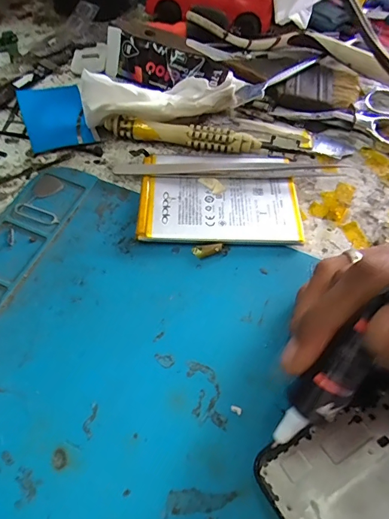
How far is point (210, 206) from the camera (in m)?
0.221
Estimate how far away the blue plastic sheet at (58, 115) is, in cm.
25.5
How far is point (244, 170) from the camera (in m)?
0.229
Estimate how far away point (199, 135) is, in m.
0.237
